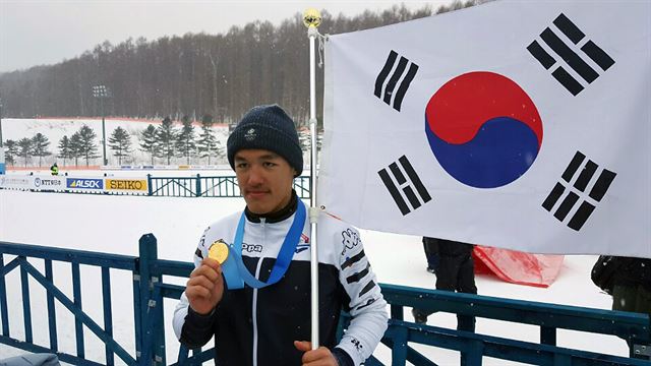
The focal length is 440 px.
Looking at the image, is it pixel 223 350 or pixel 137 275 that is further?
pixel 137 275

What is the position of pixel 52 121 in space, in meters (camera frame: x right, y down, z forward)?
(-48.23, -10.87, 77.62)

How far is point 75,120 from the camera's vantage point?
79312 millimetres

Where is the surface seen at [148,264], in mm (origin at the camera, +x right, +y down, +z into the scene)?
(-1219, 562, 3018)

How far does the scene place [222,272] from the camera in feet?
4.51

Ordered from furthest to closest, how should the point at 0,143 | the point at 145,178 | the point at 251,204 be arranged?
the point at 0,143 > the point at 145,178 > the point at 251,204

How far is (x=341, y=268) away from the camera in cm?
152

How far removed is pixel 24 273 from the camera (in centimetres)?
366

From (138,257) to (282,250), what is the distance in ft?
6.57

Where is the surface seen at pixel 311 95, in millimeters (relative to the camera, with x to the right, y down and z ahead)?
(-54, -344, 1721)

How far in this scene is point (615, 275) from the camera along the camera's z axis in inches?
99.0

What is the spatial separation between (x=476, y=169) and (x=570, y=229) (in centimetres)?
46

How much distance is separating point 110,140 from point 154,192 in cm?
5046

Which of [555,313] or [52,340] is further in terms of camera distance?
[52,340]

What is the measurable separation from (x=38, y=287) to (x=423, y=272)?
522 cm

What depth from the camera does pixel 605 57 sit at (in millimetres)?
1766

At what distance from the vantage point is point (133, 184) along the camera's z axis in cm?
2141

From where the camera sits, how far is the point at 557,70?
73.5 inches

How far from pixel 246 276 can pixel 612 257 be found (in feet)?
7.30

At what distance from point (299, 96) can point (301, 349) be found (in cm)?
7884

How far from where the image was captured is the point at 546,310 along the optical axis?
79.0 inches

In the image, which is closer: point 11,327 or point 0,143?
point 11,327

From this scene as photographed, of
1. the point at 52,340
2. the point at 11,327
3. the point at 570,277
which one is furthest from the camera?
the point at 570,277
